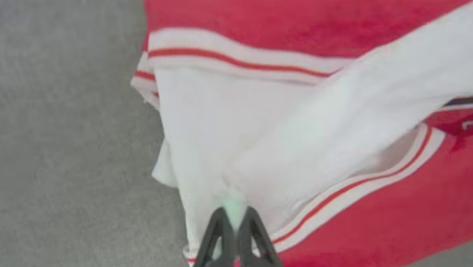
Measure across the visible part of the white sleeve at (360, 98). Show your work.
True size ≈ 5.3 cm
Endpoints: (343, 68), (388, 147)
Size in the image = √((388 − 343)² + (147 − 68)²) = 91 px
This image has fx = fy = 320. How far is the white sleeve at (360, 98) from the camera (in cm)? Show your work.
Distance = focal length × true size / size in the image = 320 × 5.3 / 91 = 18.6 cm
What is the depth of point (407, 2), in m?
0.18
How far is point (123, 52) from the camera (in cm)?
18.9
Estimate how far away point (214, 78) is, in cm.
16.7
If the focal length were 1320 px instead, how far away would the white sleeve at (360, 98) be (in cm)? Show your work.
Distance = focal length × true size / size in the image = 1320 × 5.3 / 91 = 76.9 cm
